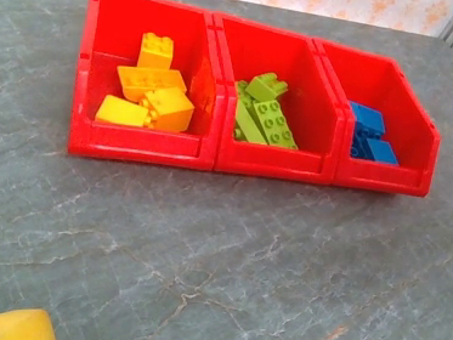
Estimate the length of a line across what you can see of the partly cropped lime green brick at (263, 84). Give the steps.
Real span ≈ 3.2 cm
Edge pixels: (255, 76), (277, 98)
Apparent span = √((277 - 255)² + (98 - 76)²) = 31 px
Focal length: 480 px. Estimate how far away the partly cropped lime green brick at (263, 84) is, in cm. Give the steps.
Depth = focal length · real span / apparent span = 480 · 3.2 / 31 = 49.5 cm
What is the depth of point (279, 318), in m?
0.376
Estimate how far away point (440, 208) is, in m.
0.559
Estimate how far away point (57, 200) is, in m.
0.369
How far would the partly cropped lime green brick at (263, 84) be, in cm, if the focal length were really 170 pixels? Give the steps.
Depth = focal length · real span / apparent span = 170 · 3.2 / 31 = 17.5 cm
